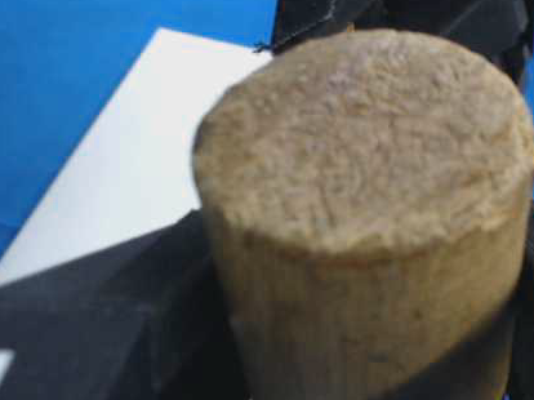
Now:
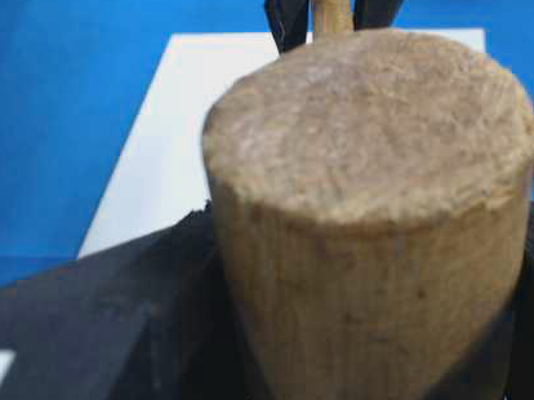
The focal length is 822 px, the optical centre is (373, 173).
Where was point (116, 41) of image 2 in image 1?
[102, 21]
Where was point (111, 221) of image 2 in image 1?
[65, 200]
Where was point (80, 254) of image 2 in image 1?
[27, 227]
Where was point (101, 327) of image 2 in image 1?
on the gripper
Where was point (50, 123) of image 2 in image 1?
[19, 86]
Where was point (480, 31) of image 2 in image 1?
hidden
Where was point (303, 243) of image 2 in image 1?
moved
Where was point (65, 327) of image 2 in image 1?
on the gripper
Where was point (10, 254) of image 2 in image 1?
out of view
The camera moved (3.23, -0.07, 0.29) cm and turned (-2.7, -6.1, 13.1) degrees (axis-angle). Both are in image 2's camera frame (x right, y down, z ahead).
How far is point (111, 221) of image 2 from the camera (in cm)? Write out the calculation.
In image 1: (65, 200)
Lens distortion: small
Corrected for the turn = (65, 200) rotated by (2.7, 6.1, -13.1) degrees = (170, 218)
Disparity in x = 170 − 111 = 59 px
Pixels from centre = 170 − 373 = -203 px
Depth = (focal length × move right − pixels from centre × move ahead) / disparity = (822 × 3.23 − (-203) × 0.29) / 59 = (2655.06 − (-58.87)) / 59 = 2713.93 / 59 = 46.0 cm
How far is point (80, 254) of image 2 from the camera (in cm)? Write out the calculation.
In image 1: (27, 227)
Lens distortion: small
Corrected for the turn = (27, 227) rotated by (2.7, 6.1, -13.1) degrees = (142, 251)
Disparity in x = 142 − 80 = 62 px
Pixels from centre = 142 − 373 = -231 px
Depth = (focal length × move right − pixels from centre × move ahead) / disparity = (822 × 3.23 − (-231) × 0.29) / 62 = (2655.06 − (-66.99)) / 62 = 2722.05 / 62 = 43.9 cm
